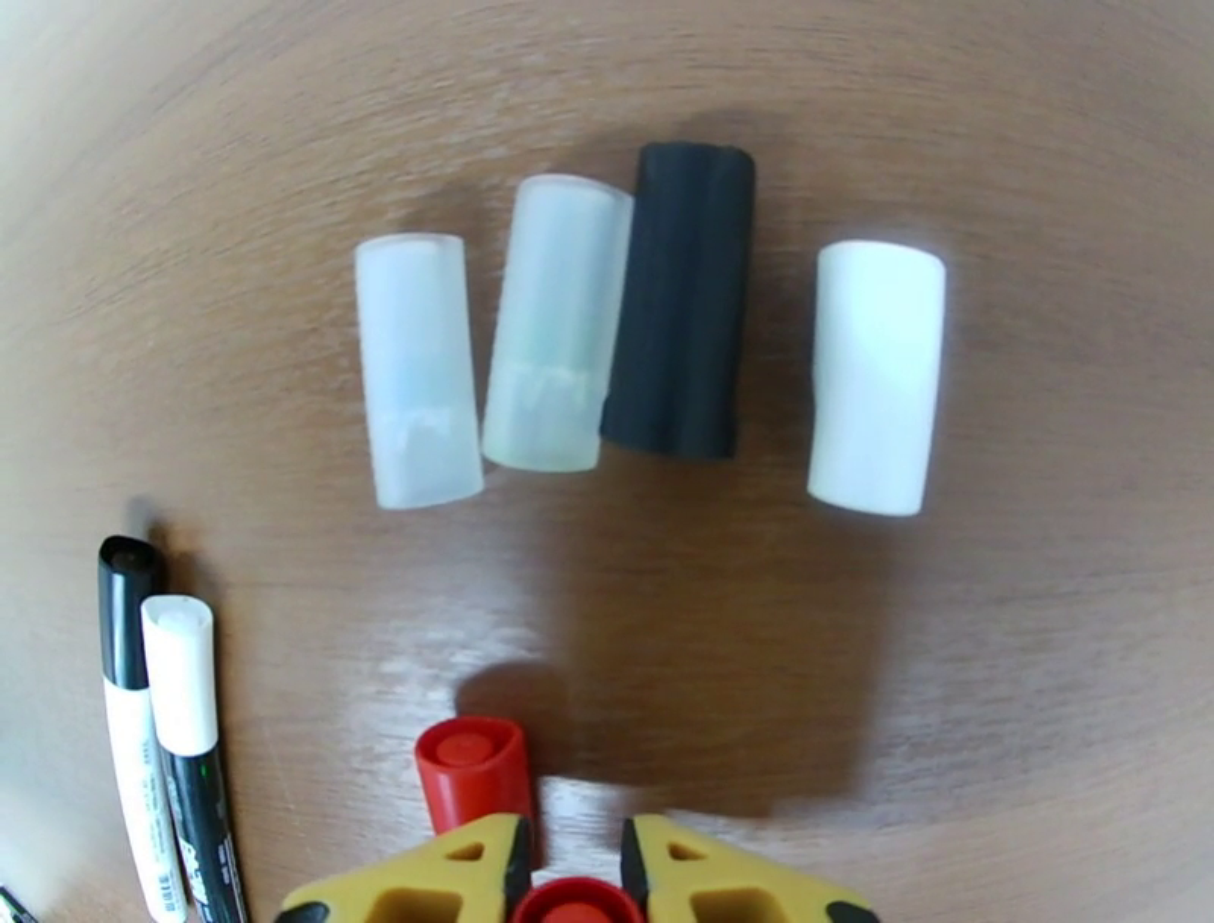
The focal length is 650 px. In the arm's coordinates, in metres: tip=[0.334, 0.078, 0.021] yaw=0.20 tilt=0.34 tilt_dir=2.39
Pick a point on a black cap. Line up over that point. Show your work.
Black cap: at (668, 406)
Spot straight below the gripper: (618, 786)
Offset right in the picture ≈ 0.008 m
Offset up in the picture ≈ 0.063 m
Picture right, in the arm's axes = (cos(yaw), sin(yaw)) = (cos(0.20), sin(0.20)) = (0.980, 0.199)
Picture up, in the arm's axes = (-sin(yaw), cos(yaw)) = (-0.199, 0.980)
Move = offset right · picture right + offset up · picture up = 0.008 · (0.980, 0.199) + 0.063 · (-0.199, 0.980) = (-0.005, 0.063) m
Target = tip + move = (0.334, 0.078) + (-0.005, 0.063) = (0.329, 0.141) m
Length of the move = √((-0.005)² + 0.063²) = 0.063 m
Lined up already (within 0.02 m)? 0.063 ≥ 0.02, so no
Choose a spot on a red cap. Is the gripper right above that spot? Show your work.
Red cap: at (474, 770)
Spot straight below the gripper: (618, 786)
Offset right in the picture ≈ -0.020 m
Offset up in the picture ≈ 0.010 m
Picture right, in the arm's axes = (cos(yaw), sin(yaw)) = (cos(0.20), sin(0.20)) = (0.980, 0.199)
Picture up, in the arm's axes = (-sin(yaw), cos(yaw)) = (-0.199, 0.980)
Move = offset right · picture right + offset up · picture up = -0.020 · (0.980, 0.199) + 0.010 · (-0.199, 0.980) = (-0.022, 0.006) m
Target = tip + move = (0.334, 0.078) + (-0.022, 0.006) = (0.312, 0.084) m
Length of the move = √((-0.022)² + 0.006²) = 0.023 m
Lined up (within 0.02 m)? 0.023 ≥ 0.02, so no
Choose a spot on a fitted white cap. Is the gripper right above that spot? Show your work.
Fitted white cap: at (879, 328)
Spot straight below the gripper: (618, 786)
Offset right in the picture ≈ 0.033 m
Offset up in the picture ≈ 0.073 m
Picture right, in the arm's axes = (cos(yaw), sin(yaw)) = (cos(0.20), sin(0.20)) = (0.980, 0.199)
Picture up, in the arm's axes = (-sin(yaw), cos(yaw)) = (-0.199, 0.980)
Move = offset right · picture right + offset up · picture up = 0.033 · (0.980, 0.199) + 0.073 · (-0.199, 0.980) = (0.018, 0.078) m
Target = tip + move = (0.334, 0.078) + (0.018, 0.078) = (0.352, 0.156) m
Length of the move = √(0.018² + 0.078²) = 0.080 m
Lined up (within 0.02 m)? 0.080 ≥ 0.02, so no
